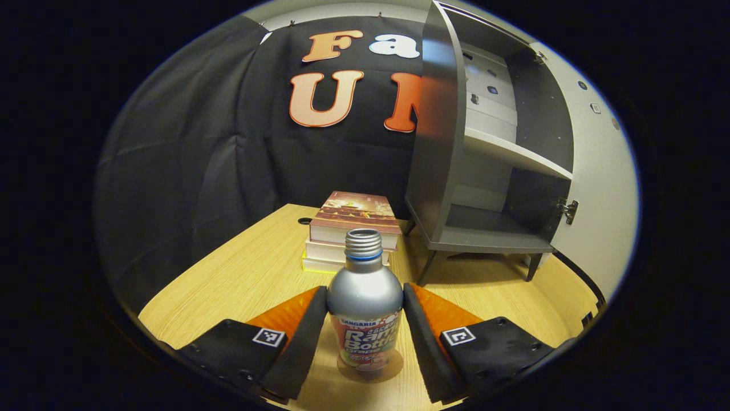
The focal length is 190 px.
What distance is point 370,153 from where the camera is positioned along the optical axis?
2.218 ft

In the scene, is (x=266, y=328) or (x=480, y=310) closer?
(x=266, y=328)

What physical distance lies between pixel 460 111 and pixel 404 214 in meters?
0.554

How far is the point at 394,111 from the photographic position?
1.937 feet

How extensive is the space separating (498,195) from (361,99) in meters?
0.650

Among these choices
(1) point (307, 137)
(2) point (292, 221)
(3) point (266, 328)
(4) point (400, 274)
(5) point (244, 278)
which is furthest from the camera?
(1) point (307, 137)

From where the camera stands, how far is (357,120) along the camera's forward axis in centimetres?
63.8

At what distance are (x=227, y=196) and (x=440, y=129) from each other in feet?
2.966

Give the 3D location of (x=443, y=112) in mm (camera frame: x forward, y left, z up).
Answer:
(255, -141, 190)

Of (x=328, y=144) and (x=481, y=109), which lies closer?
(x=481, y=109)

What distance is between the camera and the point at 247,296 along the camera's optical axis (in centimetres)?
25.8

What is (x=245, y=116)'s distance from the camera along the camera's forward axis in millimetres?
642

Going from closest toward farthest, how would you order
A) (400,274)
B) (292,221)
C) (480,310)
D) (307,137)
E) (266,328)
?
(266,328)
(480,310)
(400,274)
(292,221)
(307,137)

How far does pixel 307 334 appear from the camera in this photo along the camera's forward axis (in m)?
0.075

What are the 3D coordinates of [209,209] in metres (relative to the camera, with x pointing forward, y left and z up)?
(0.615, 0.698, -0.004)

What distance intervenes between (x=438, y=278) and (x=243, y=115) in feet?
3.468

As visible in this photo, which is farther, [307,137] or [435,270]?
[307,137]

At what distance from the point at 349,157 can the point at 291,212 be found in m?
0.337

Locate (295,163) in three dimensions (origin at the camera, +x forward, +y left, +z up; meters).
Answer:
(0.735, 0.296, 0.222)

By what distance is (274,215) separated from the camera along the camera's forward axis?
0.631 metres

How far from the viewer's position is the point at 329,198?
1.604 feet

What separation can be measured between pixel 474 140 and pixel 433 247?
20.5 cm

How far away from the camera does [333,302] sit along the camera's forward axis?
112 millimetres
